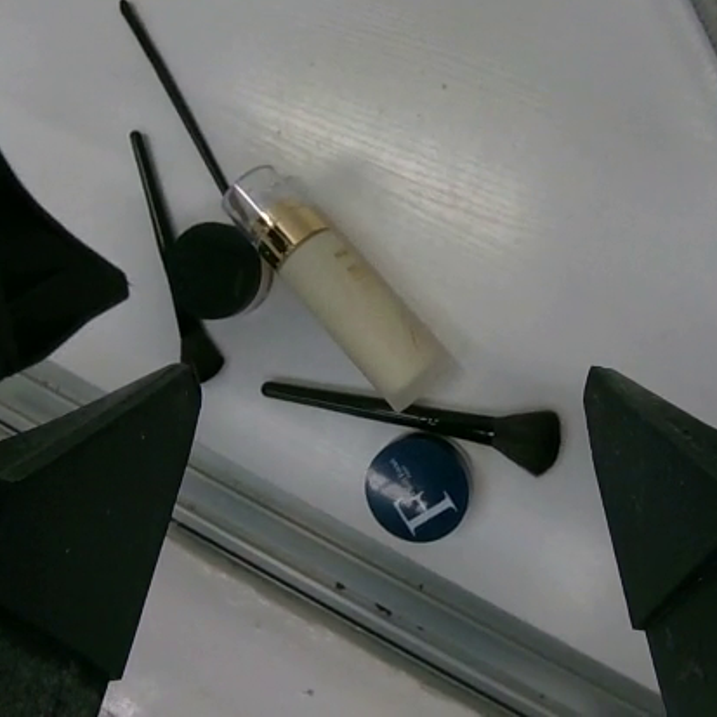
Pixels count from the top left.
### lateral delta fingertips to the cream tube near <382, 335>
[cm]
left by 1.4 centimetres

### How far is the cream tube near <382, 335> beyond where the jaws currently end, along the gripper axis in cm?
15.5 centimetres

